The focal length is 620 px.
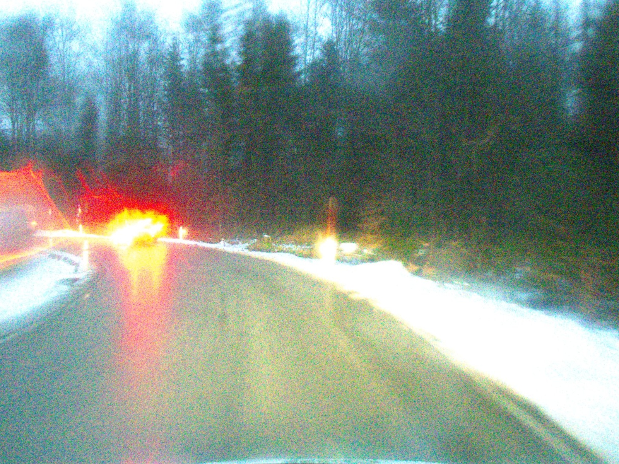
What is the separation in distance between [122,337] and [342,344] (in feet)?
9.81

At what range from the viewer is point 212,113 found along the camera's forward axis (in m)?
46.0

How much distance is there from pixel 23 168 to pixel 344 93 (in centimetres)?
4756

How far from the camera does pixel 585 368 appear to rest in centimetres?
795

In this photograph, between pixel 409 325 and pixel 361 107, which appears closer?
pixel 409 325

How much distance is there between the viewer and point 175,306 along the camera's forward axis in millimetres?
11464

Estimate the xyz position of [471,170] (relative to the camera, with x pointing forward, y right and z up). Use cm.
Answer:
(2317, 598, 216)

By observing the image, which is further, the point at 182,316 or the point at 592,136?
the point at 592,136

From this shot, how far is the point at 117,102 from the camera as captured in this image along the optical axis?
63373 mm

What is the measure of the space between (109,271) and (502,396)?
59.1 ft

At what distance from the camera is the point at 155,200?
7682 centimetres

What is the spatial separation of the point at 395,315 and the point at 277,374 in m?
4.25

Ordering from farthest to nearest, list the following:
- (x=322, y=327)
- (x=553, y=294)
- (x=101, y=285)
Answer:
1. (x=553, y=294)
2. (x=101, y=285)
3. (x=322, y=327)

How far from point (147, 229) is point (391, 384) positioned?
31.4 metres

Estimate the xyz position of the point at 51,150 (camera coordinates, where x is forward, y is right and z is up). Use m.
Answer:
(78.73, -32.82, 9.84)

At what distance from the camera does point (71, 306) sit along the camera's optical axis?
12.0 metres

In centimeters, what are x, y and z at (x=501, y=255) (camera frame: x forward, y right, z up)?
(2003, 612, -70)

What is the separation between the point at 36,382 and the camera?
20.0ft

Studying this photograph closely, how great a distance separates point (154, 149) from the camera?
76.6m

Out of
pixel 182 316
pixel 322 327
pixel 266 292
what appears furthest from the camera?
pixel 266 292

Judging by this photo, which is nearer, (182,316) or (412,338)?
(412,338)

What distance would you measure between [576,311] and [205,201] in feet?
138

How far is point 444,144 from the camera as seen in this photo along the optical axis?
45.2 metres
